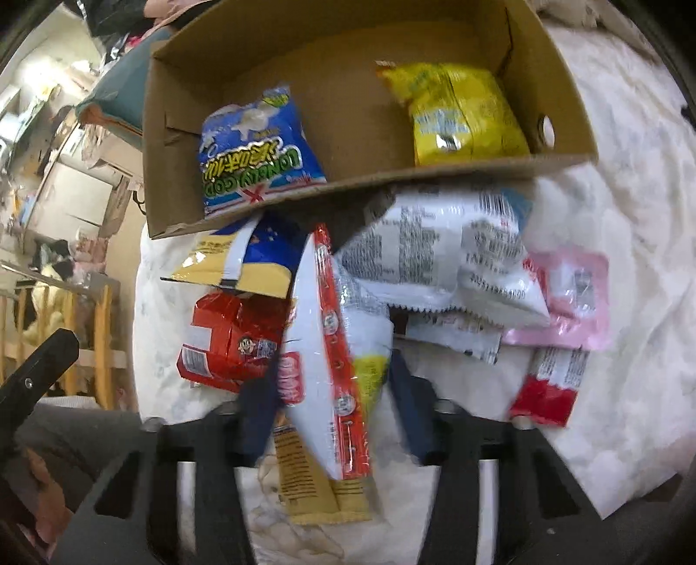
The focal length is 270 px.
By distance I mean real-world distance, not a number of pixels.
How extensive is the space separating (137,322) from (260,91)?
0.320m

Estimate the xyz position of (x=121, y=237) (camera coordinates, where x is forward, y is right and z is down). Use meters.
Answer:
(1.462, -1.581, -0.376)

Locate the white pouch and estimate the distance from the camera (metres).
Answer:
[331, 347], 0.090 metres

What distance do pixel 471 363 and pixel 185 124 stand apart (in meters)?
0.295

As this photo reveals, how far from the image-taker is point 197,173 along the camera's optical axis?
20.0cm

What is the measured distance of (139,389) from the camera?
259 millimetres

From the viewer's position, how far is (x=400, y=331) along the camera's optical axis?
150 millimetres

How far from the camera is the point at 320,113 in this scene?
0.194 m

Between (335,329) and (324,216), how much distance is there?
0.415ft

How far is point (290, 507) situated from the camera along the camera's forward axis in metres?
0.136

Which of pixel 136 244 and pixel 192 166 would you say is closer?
pixel 192 166

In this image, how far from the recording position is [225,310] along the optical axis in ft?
0.515

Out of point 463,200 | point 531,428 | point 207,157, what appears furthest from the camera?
point 207,157

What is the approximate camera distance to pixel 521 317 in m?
0.100

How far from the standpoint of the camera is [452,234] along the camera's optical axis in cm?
10.0

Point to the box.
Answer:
[435, 178]

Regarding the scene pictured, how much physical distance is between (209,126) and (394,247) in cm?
18.4

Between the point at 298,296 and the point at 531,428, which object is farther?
the point at 298,296

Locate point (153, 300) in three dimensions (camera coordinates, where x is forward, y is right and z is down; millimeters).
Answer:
(275, -227, 14)
